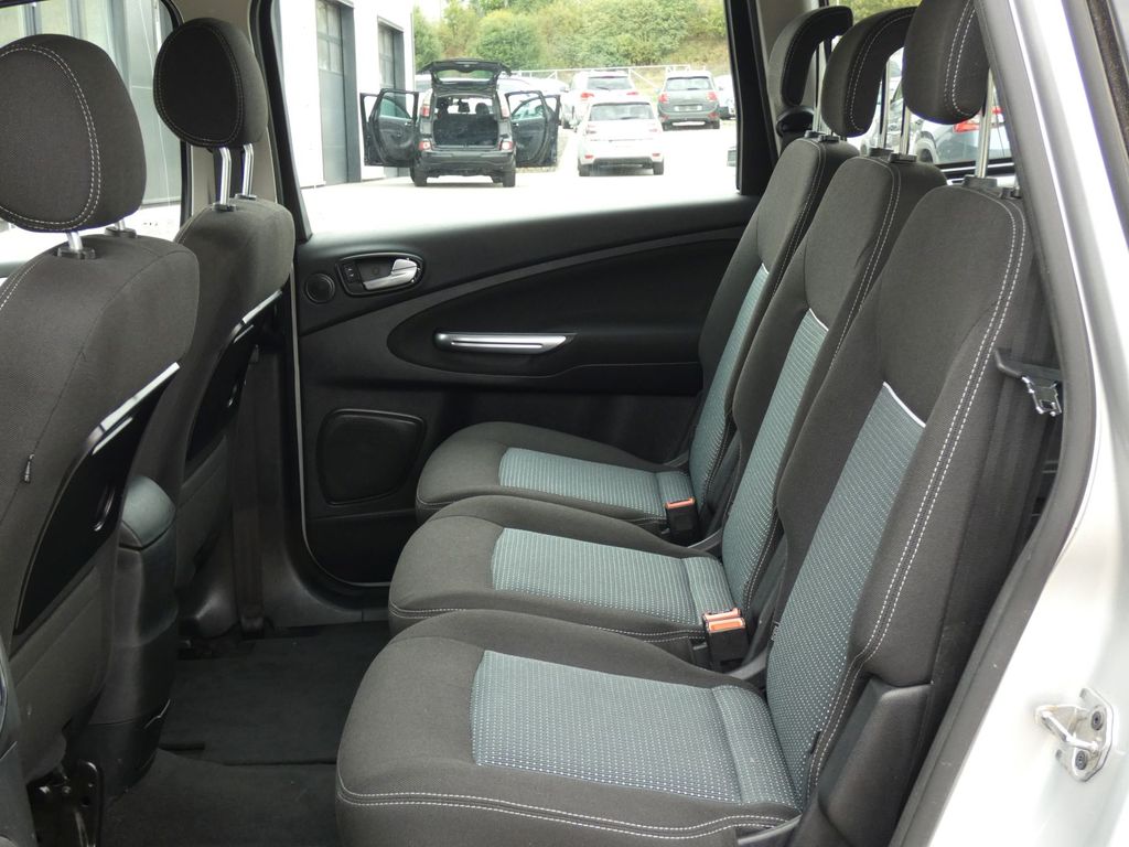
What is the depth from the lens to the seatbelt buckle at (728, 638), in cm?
180.3
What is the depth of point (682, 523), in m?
2.233
